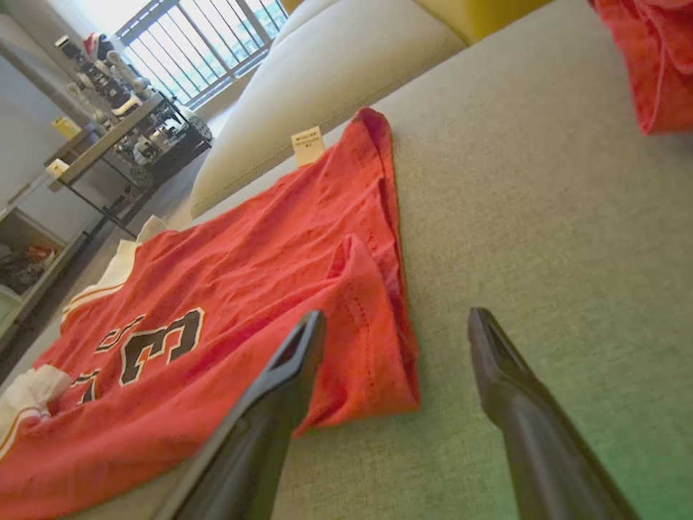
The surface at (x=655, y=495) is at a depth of eight centimetres.
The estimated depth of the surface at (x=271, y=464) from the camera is seven centimetres.
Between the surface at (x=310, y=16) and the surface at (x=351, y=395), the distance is one hundred eighty centimetres.
